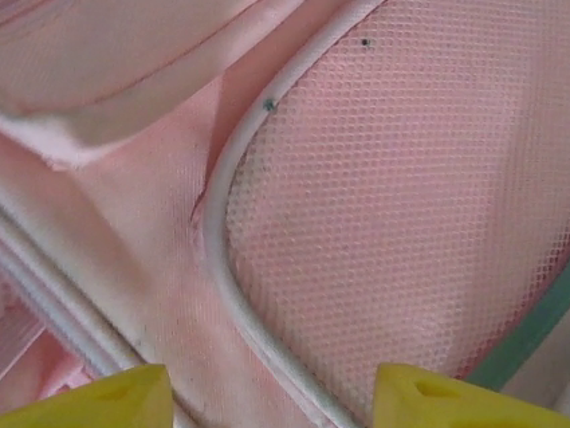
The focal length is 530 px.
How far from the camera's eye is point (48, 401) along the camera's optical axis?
7.6cm

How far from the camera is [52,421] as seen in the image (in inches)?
2.82

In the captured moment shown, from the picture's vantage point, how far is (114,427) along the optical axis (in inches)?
2.72

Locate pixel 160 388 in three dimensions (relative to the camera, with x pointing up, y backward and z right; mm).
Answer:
(-28, -86, -20)

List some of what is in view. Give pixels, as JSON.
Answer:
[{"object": "mesh panel", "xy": [451, 169]}]

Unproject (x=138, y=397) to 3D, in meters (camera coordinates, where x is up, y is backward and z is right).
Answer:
(-0.027, -0.078, -0.022)

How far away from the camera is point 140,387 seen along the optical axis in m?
0.081

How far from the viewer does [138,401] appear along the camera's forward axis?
7.7cm

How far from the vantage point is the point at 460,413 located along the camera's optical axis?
73mm

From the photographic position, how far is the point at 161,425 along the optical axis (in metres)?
0.086

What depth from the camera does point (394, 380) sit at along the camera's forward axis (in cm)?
8.4
